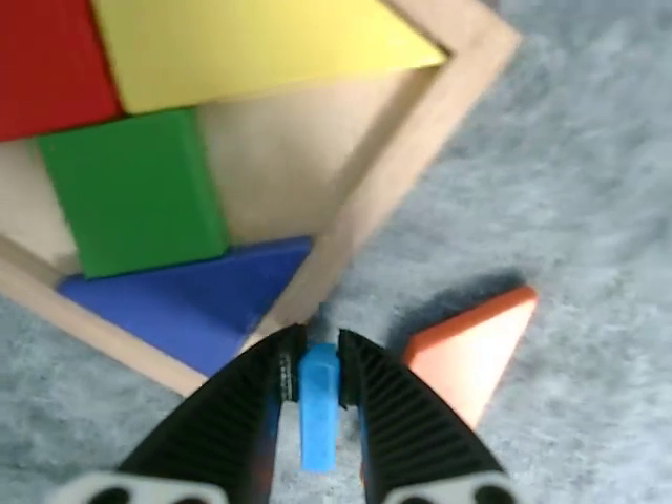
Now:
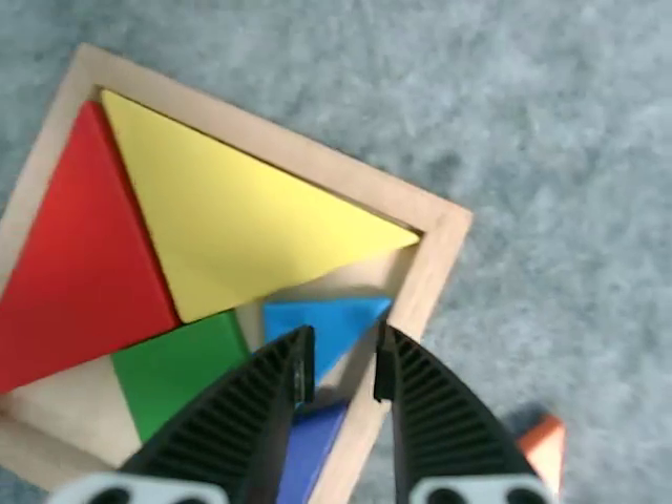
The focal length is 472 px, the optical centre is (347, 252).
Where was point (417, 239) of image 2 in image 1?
[442, 61]
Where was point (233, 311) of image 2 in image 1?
[194, 111]
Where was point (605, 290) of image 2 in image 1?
[638, 168]
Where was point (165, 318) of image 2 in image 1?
[105, 105]
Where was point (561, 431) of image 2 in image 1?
[532, 303]
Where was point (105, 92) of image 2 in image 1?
out of view
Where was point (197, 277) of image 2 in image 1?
[148, 57]
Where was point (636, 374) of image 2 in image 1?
[633, 261]
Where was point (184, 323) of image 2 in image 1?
[129, 115]
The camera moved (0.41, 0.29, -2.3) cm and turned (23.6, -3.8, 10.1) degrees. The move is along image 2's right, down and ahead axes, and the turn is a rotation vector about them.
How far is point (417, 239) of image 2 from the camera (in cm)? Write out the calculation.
Same point in image 1: (442, 61)
Lens distortion: small
Without the rotation = (442, 61) rotated by (-23.6, 3.8, -10.1) degrees = (450, 248)
Disparity in x = 450 - 417 = 33 px
Pixels from centre = 450 - 347 = 103 px
Depth = (focal length × move right - pixels from centre × move ahead) / disparity = (472 × 0.41 - 103 × (-2.3)) / 33 = (193.52 - (-236.9)) / 33 = 430.42 / 33 = 13.0 cm
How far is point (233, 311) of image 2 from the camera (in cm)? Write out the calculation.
Same point in image 1: (194, 111)
Lens distortion: small
Without the rotation = (194, 111) rotated by (-23.6, 3.8, -10.1) degrees = (227, 334)
Disparity in y = 334 - 311 = 23 px
Pixels from centre = 334 - 252 = 82 px
Depth = (focal length × move down - pixels from centre × move ahead) / disparity = (472 × 0.29 - 82 × (-2.3)) / 23 = (136.88 - (-188.6)) / 23 = 325.48 / 23 = 14.2 cm
